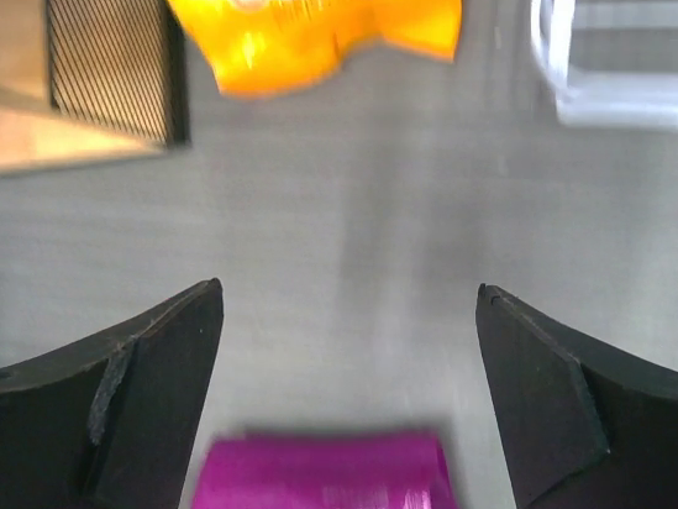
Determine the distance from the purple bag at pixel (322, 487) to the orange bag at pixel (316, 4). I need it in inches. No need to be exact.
Straight line: 9 inches.
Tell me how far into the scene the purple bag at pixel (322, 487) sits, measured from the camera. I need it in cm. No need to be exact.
Around 23 centimetres.
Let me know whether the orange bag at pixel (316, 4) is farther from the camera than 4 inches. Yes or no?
yes
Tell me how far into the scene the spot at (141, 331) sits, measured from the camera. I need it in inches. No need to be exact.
I'd estimate 4 inches.
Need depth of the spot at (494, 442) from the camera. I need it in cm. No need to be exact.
It's about 25 centimetres away.
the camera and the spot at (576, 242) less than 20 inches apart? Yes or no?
yes
